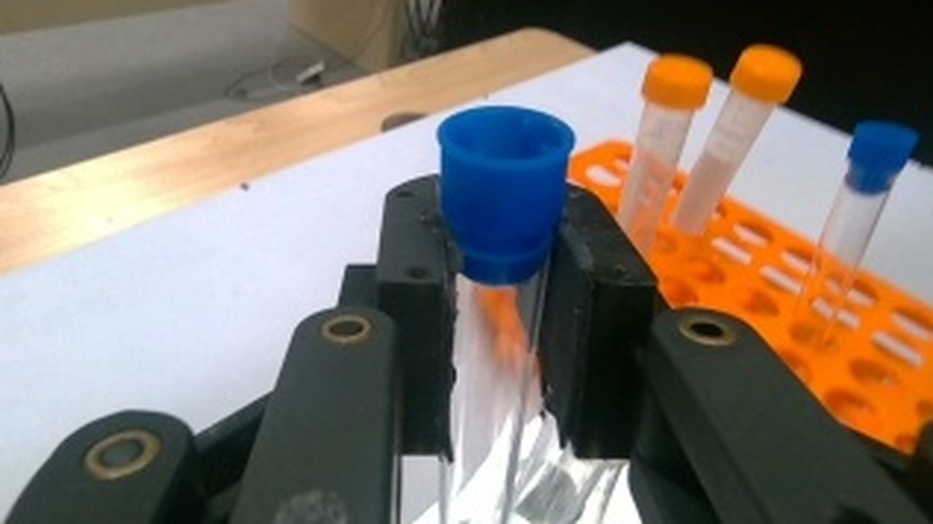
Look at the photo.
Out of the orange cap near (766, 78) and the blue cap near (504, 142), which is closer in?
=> the blue cap
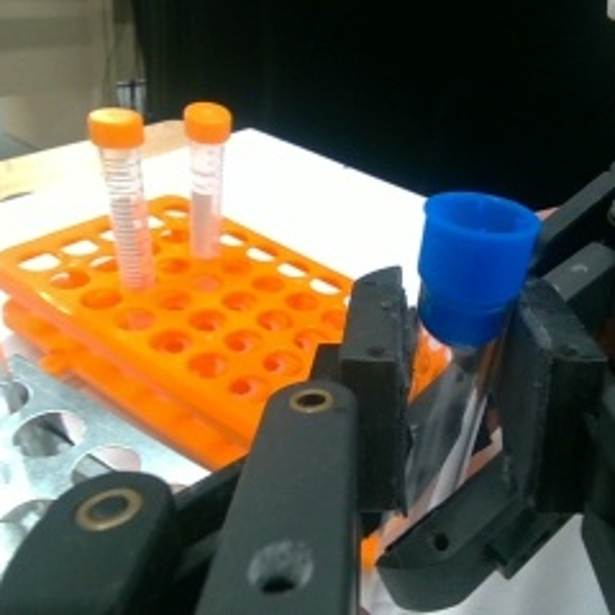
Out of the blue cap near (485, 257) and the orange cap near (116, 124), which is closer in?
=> the blue cap
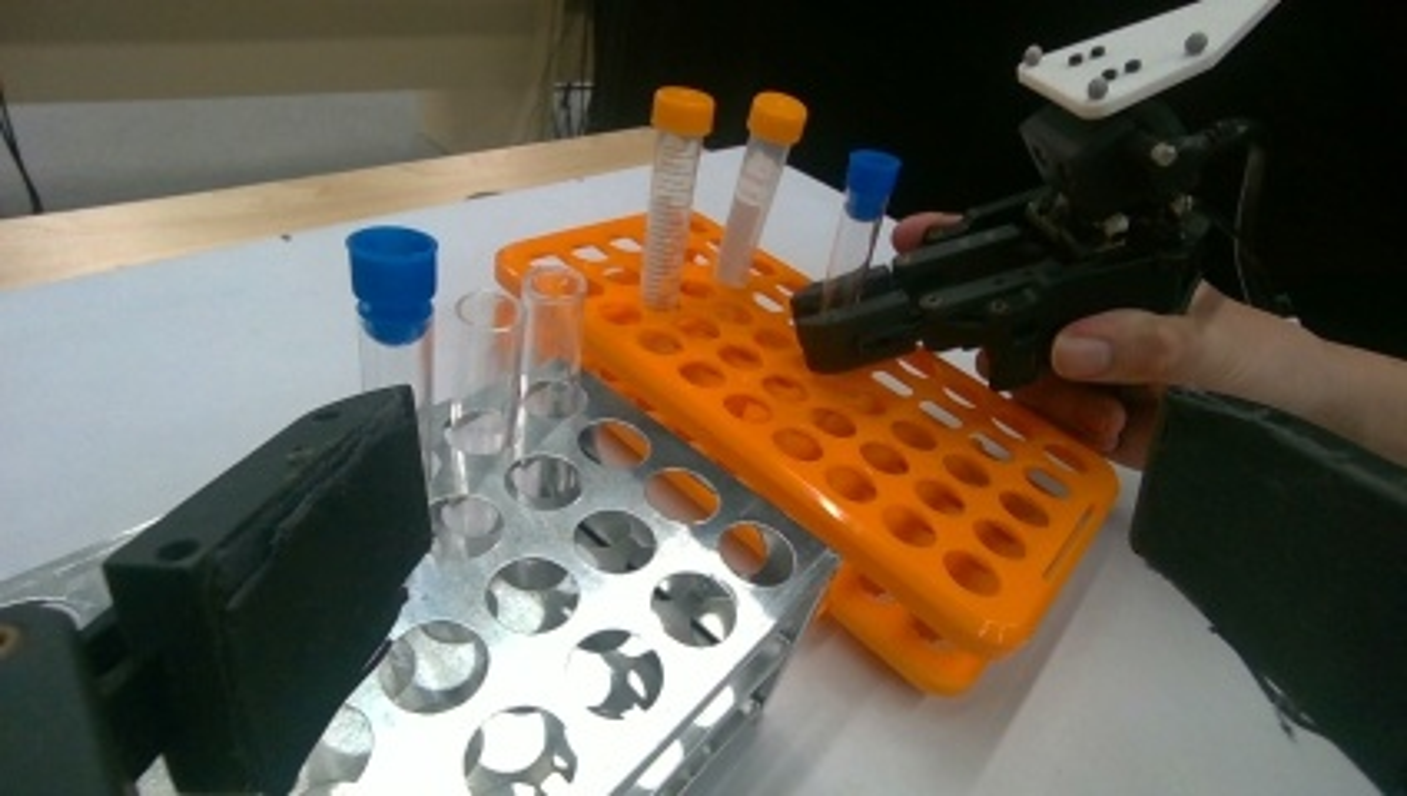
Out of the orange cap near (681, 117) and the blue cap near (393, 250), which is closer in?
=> the blue cap
